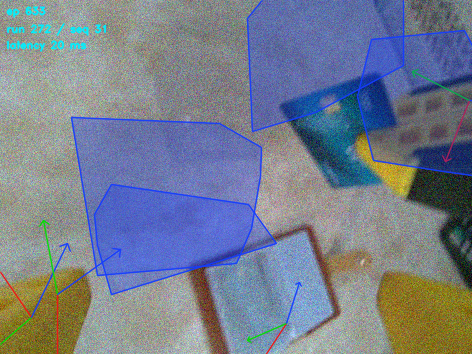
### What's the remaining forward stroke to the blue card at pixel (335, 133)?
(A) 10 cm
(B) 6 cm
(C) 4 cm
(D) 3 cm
(A)

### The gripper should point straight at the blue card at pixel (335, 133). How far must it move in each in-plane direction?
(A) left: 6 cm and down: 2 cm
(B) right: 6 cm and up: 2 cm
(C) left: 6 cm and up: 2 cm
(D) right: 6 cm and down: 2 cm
(B)

